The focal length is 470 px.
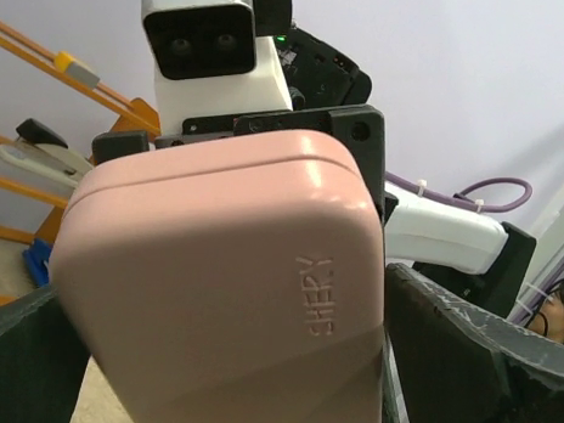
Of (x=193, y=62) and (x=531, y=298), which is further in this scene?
(x=531, y=298)

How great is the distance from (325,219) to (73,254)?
0.048 m

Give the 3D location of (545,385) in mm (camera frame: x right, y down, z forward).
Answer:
(34, 23, 62)

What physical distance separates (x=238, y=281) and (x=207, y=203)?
17 mm

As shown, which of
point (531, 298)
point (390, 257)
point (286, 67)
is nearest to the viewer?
point (286, 67)

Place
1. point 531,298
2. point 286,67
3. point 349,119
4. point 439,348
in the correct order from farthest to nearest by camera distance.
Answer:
point 531,298
point 286,67
point 349,119
point 439,348

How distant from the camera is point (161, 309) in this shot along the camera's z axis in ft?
0.316

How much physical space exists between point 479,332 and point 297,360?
0.130ft

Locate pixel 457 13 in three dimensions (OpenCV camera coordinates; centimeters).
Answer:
(28.4, -32.0, 75.7)

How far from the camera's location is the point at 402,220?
1.231ft

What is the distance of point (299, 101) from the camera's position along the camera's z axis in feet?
0.855

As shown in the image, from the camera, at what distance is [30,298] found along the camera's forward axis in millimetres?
107

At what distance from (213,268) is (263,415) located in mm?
50

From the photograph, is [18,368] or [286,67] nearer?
[18,368]

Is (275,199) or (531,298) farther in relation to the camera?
(531,298)

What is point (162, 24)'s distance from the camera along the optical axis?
17.4cm

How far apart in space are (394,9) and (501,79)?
21.2cm

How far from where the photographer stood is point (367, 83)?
0.293 m

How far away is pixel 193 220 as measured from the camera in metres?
0.086

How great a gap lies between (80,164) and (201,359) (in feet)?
2.037

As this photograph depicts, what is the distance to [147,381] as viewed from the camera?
0.109 metres

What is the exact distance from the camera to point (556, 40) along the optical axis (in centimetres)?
76.4

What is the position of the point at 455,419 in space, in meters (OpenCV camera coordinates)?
(0.033, 0.039, 0.091)
